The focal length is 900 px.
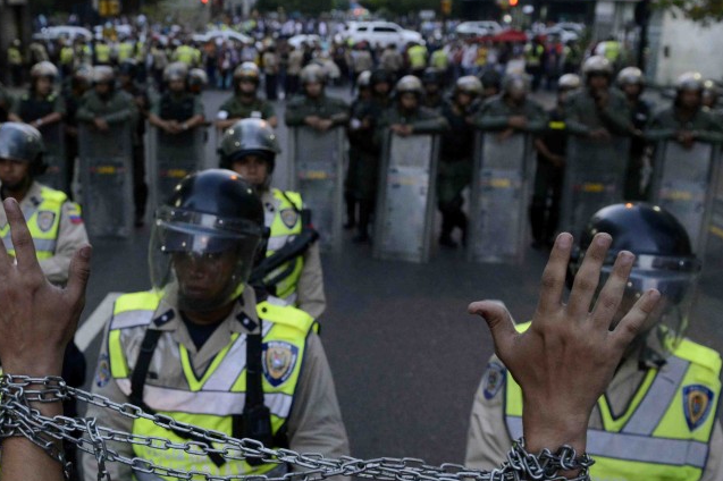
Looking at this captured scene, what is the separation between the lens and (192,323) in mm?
3013

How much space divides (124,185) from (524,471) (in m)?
10.2

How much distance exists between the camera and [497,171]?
10.1m

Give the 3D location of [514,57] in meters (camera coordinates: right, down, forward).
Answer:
(5.83, -7.02, 35.81)

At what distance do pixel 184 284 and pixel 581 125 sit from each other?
26.1 feet

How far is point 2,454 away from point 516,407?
1.69m

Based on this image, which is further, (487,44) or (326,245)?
(487,44)

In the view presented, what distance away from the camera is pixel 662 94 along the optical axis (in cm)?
2781

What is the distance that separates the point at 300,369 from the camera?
114 inches

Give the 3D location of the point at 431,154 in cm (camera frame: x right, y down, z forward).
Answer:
(76, -93, 1003)

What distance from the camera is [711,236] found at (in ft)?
39.1

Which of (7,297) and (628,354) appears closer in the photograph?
(7,297)

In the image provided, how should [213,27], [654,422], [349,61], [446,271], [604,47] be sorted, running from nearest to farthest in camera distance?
[654,422] < [446,271] < [604,47] < [349,61] < [213,27]

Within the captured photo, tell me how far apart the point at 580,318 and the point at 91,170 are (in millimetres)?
10365

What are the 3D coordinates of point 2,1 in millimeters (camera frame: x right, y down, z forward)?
(-14137, -9443, 34980)

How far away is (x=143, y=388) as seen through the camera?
9.33 feet

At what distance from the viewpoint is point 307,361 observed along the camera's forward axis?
9.59ft

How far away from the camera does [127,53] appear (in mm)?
27641

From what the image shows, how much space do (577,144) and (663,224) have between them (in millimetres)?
7431

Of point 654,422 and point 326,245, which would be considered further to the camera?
point 326,245

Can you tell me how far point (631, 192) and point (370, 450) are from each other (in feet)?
20.9

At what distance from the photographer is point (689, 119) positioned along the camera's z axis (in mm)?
10233

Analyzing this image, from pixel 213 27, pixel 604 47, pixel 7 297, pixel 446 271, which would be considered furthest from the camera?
pixel 213 27
